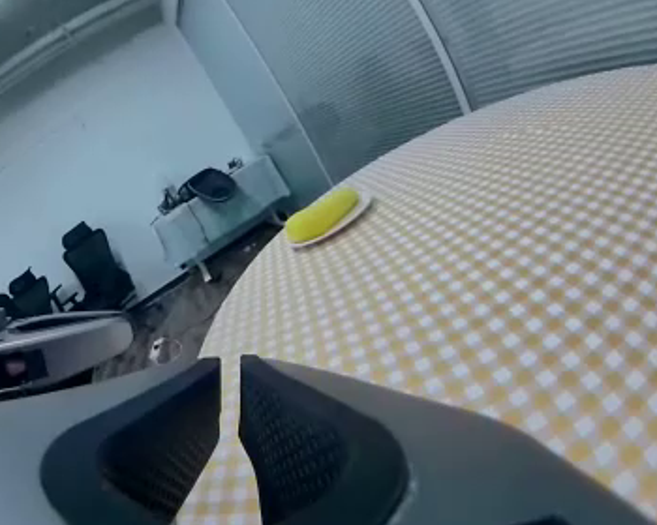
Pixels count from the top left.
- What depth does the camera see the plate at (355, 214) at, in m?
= 0.464
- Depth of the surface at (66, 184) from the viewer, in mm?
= 1826
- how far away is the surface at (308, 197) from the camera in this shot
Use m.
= 2.293
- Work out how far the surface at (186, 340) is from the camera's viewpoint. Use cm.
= 174.6
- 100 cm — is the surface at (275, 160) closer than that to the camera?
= no
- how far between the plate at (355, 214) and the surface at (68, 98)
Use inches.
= 120.0
